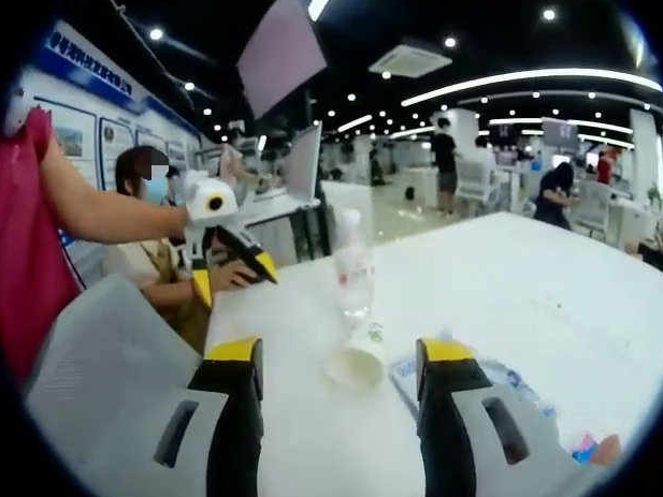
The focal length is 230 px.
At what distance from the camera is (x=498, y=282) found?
38.2 centimetres

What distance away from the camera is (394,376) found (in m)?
0.24

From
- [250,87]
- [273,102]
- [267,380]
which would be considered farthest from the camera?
[250,87]

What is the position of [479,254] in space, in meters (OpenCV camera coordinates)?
(0.393, 0.020, 0.515)

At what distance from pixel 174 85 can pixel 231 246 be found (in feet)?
12.37

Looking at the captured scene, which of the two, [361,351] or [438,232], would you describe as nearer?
[361,351]

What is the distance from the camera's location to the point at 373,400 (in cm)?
21.7

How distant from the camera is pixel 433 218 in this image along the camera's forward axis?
350.8 cm

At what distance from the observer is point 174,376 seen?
22.5 centimetres

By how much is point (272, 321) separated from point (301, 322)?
0.180 ft

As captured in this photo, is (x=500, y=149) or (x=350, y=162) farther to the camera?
(x=350, y=162)

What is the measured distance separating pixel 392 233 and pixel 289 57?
2761mm

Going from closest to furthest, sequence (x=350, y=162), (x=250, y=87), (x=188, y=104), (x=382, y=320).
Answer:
(x=382, y=320)
(x=250, y=87)
(x=188, y=104)
(x=350, y=162)

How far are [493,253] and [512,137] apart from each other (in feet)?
10.06

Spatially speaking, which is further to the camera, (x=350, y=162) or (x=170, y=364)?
(x=350, y=162)

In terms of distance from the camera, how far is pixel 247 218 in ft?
2.13

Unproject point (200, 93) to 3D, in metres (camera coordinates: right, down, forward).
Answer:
(-2.296, -2.649, 2.784)

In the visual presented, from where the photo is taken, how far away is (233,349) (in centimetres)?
9.2

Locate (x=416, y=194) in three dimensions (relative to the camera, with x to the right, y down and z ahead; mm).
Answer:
(1822, -1151, 4580)

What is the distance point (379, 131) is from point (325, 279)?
500.4 cm

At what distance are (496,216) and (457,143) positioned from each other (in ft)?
8.75

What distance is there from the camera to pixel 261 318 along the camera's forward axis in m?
0.40

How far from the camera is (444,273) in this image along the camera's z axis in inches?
18.26
